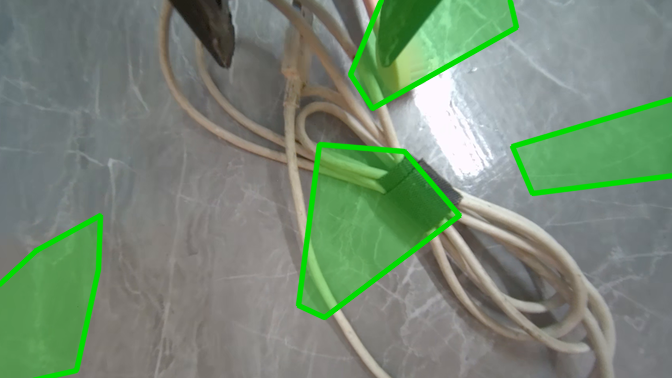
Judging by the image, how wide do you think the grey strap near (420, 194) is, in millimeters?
27
